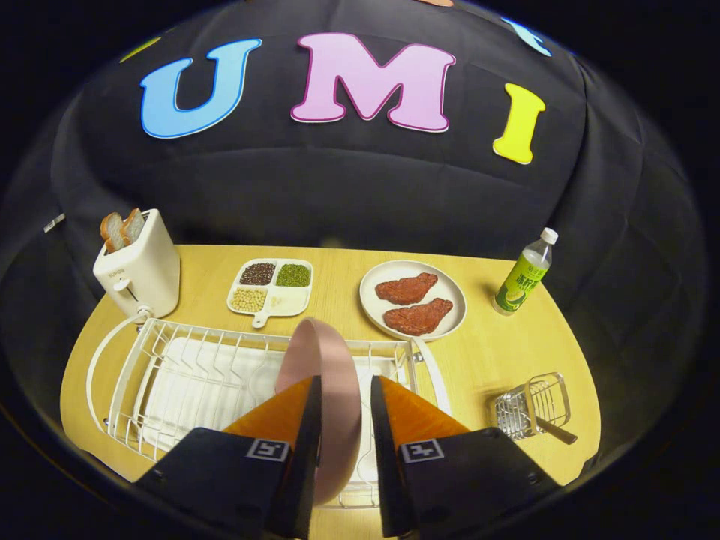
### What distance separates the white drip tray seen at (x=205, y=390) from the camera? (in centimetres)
25.8 cm

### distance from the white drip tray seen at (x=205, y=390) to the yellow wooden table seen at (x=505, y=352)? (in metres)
0.498 m

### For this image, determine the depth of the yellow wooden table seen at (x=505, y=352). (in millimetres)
364 mm

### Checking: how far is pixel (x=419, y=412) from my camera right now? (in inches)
3.7 in

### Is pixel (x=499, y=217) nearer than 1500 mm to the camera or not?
yep

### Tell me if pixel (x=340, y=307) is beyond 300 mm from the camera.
yep

